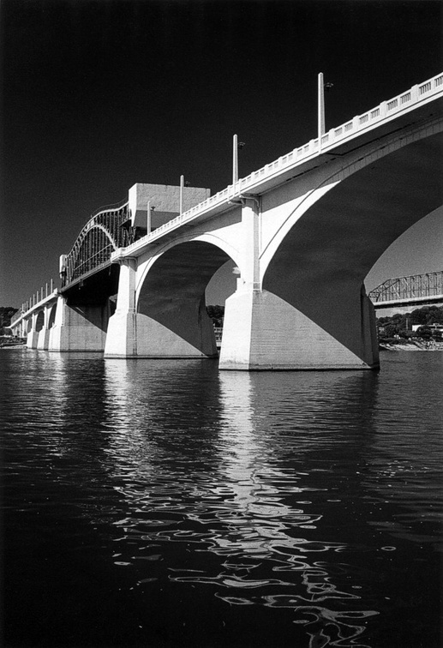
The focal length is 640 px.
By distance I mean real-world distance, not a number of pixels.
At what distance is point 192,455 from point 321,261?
30.4 metres

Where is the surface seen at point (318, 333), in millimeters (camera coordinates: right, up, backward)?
(6306, -642, -41500)

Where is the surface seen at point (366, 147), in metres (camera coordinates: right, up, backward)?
(6.90, 8.39, -30.38)

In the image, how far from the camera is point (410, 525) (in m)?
7.59

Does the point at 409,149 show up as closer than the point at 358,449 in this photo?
No

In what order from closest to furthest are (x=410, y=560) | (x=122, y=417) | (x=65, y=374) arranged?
(x=410, y=560) < (x=122, y=417) < (x=65, y=374)

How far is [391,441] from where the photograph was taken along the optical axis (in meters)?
13.8

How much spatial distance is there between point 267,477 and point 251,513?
6.89ft

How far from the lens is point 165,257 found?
60.4m

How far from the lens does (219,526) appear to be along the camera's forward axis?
7.48 metres

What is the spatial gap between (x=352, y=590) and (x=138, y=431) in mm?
10059

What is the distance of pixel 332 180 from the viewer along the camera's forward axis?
109 feet

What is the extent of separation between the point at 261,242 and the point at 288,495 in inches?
1283

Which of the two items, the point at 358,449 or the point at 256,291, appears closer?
the point at 358,449

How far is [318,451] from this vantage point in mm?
12445

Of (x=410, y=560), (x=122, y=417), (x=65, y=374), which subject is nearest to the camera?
(x=410, y=560)

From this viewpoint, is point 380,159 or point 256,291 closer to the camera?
point 380,159

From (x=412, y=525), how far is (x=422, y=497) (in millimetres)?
1459

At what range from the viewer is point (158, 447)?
1290 centimetres

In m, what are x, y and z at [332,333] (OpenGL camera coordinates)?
(7.39, -0.60, -42.28)

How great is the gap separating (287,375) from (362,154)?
40.9 ft

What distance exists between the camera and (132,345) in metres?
66.2

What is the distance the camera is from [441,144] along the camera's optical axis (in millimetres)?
27453
